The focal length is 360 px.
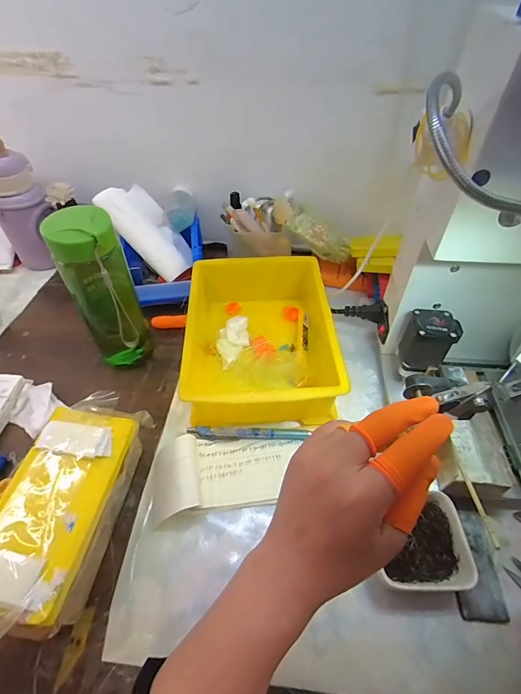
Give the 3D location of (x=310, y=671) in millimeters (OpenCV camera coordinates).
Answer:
(39, 252, 280)

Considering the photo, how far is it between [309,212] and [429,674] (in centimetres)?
54.3

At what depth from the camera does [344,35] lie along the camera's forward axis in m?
0.470

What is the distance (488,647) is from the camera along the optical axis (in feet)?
0.945

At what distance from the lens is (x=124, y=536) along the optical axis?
0.346 metres

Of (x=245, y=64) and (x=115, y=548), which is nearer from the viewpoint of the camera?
(x=115, y=548)

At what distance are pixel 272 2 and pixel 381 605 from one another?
75.8 centimetres

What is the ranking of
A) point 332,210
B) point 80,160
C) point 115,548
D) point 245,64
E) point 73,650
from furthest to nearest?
point 80,160 > point 245,64 > point 332,210 > point 115,548 > point 73,650

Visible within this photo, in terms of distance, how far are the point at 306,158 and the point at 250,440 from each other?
0.415 metres

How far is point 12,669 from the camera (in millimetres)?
285

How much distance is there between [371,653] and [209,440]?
0.234 meters

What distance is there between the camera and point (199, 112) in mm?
647

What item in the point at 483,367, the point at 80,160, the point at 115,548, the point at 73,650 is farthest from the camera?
the point at 80,160

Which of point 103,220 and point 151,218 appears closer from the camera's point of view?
point 103,220

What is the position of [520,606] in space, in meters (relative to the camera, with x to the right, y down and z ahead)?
(0.218, 0.218, 0.304)

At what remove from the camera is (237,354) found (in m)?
0.476

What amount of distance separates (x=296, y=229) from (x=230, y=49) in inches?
12.99

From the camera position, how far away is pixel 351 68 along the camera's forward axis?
0.470 meters

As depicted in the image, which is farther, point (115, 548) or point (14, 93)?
point (14, 93)

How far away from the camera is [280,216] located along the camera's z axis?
0.481m

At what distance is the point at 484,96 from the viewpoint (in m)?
0.251

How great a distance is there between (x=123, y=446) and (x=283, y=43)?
598 mm

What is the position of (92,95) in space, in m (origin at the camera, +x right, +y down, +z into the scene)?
(-0.297, -0.446, 0.640)
